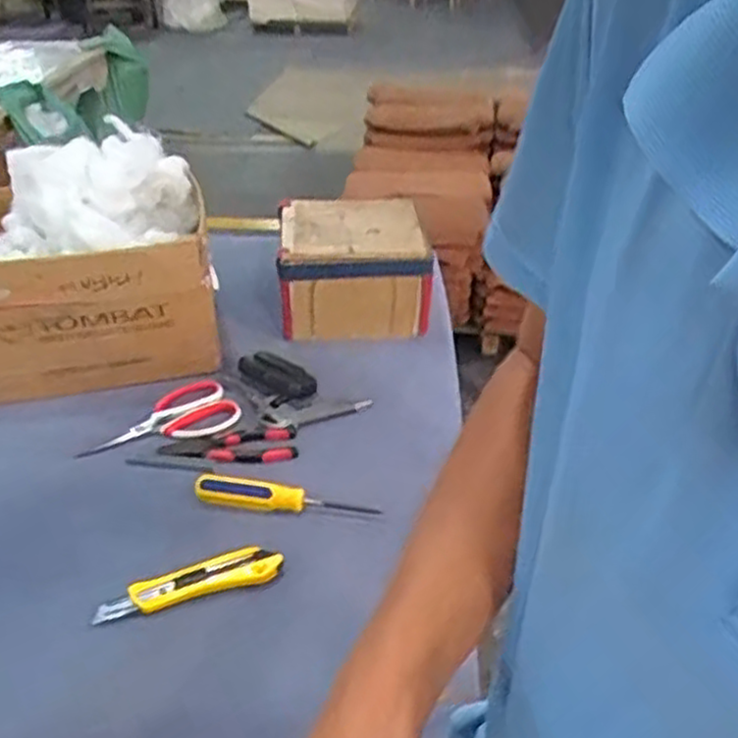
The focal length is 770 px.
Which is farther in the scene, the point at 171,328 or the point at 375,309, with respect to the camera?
the point at 375,309

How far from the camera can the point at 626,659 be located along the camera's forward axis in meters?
0.274

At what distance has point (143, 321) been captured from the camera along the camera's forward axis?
3.094ft

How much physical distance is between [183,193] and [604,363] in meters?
0.867

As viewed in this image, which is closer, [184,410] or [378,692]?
[378,692]

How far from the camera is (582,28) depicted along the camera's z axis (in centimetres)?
27.9

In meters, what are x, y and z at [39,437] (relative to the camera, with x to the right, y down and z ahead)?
(-0.393, 0.081, 0.923)

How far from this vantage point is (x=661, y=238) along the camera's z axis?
24.4cm

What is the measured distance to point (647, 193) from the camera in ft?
0.814

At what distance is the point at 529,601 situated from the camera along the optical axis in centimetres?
33.9

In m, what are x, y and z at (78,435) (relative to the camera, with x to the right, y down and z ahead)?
(-0.346, 0.079, 0.919)

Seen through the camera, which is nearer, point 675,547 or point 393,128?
point 675,547

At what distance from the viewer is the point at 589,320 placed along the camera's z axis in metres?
0.285

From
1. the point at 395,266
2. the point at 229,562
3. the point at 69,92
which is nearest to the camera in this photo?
the point at 229,562

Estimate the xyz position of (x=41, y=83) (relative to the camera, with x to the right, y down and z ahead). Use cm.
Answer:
(-95.5, -83.2, 225.6)

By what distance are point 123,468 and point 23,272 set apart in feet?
0.823

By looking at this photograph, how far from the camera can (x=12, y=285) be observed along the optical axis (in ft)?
2.909

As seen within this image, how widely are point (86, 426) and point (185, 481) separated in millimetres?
171

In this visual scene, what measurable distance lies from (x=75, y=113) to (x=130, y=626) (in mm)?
2113

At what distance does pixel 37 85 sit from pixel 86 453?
5.698 ft

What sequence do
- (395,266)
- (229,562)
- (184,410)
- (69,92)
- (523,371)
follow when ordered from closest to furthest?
(523,371)
(229,562)
(184,410)
(395,266)
(69,92)

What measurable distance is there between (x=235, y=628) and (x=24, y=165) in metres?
0.597

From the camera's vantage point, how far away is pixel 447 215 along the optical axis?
218.2cm
